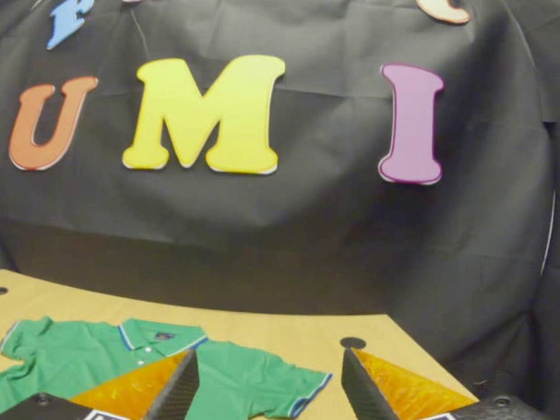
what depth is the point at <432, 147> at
Approx. 0.571 m.

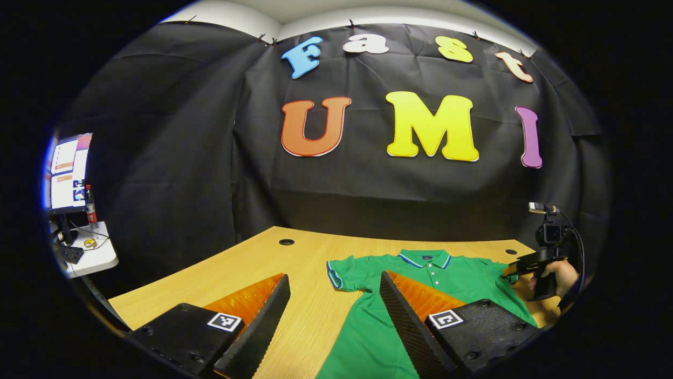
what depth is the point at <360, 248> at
Approx. 0.532 m.

